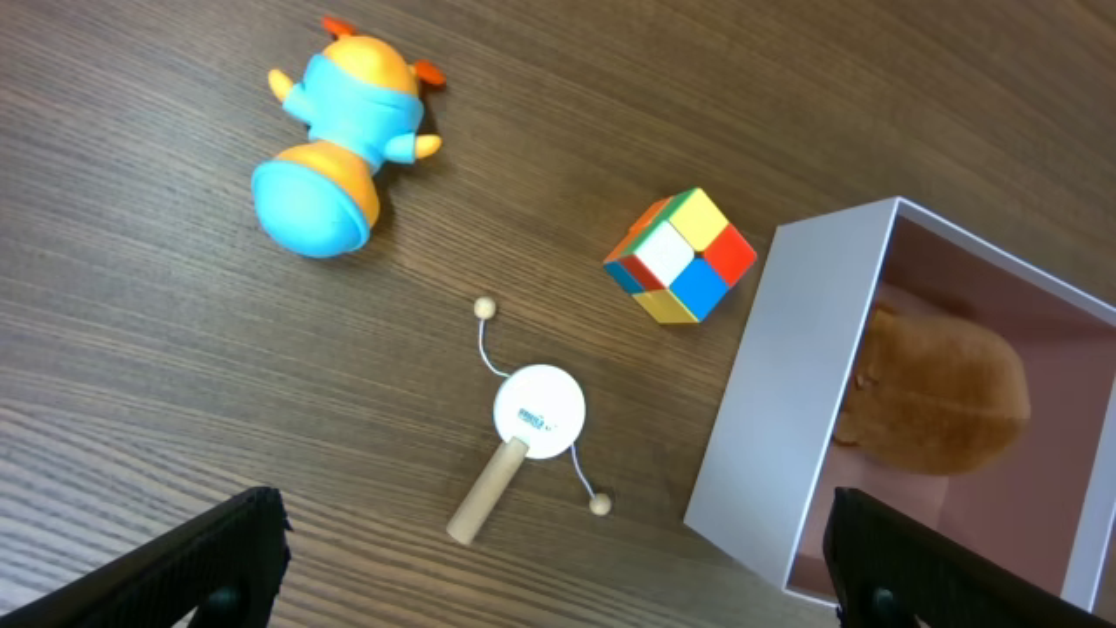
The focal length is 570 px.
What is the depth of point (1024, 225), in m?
0.409
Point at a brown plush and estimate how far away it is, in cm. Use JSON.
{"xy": [935, 409], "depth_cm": 29.6}
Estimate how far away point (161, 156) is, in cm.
26.7
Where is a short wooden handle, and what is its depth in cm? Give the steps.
Position in the image: (501, 468)
Edge pixels: (455, 539), (519, 439)
Size in pixels = √((519 - 455)² + (539 - 439)²) = 119 px
True size ≈ 5.8 cm
Depth = focal length · true size / size in pixels = 570 · 5.8 / 119 = 27.8 cm
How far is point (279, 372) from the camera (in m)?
0.279
